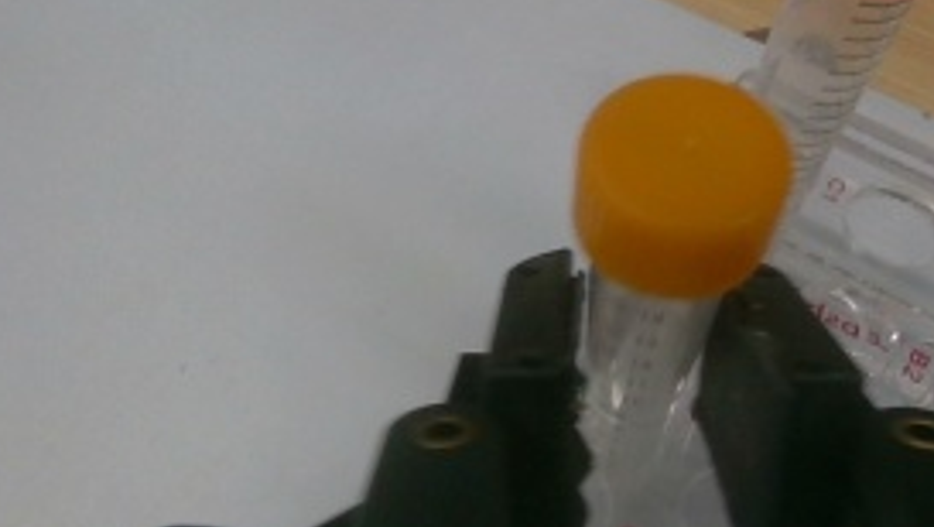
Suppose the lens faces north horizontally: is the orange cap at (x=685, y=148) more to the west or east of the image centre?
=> east
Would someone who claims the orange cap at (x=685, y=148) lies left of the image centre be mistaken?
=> yes
